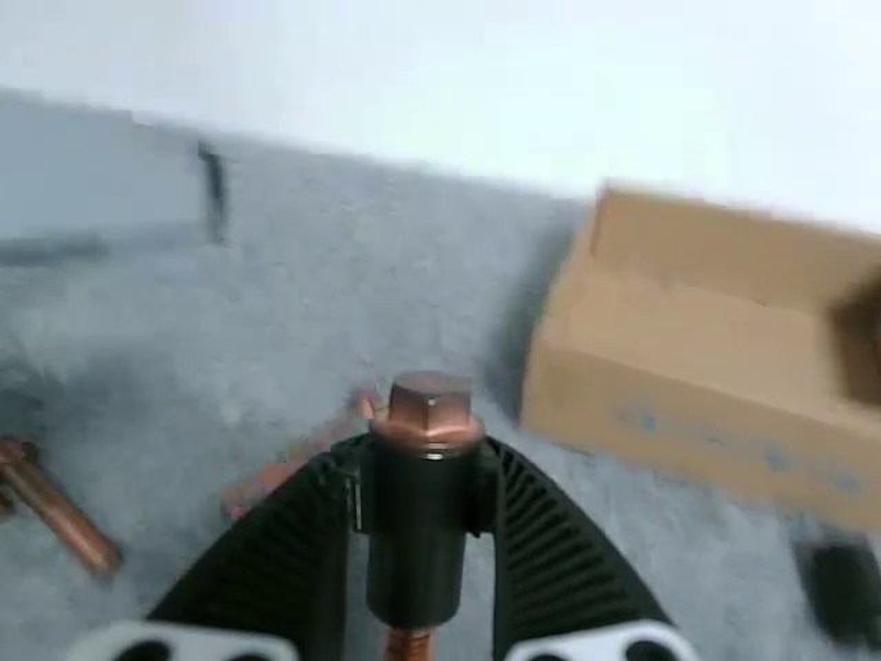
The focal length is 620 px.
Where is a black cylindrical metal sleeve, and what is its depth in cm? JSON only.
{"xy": [420, 496], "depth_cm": 10.9}
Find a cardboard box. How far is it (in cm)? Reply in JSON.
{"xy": [705, 350], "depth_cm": 30.4}
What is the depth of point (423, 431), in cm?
11.0
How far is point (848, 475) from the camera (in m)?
0.206
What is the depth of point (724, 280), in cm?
33.4
